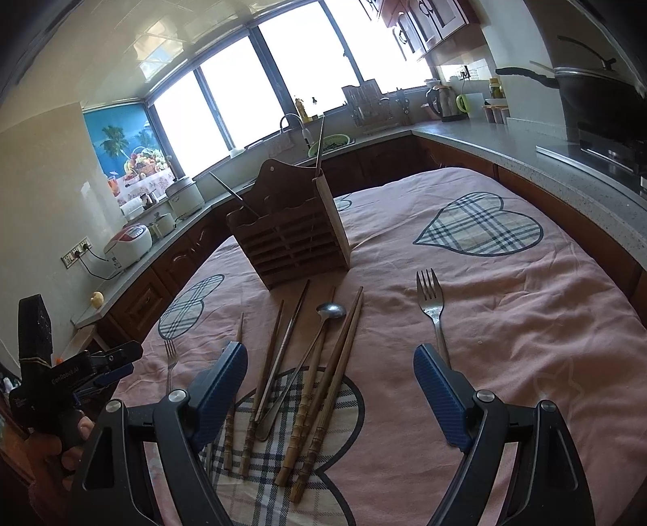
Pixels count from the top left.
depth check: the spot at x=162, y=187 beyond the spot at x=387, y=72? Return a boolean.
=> True
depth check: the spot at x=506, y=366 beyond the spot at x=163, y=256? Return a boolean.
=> False
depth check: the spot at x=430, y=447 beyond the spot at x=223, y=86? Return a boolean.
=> False
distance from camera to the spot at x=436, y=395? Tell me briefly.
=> About 8.6 centimetres.
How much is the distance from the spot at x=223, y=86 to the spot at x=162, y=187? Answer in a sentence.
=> It comes to 115.2 centimetres.
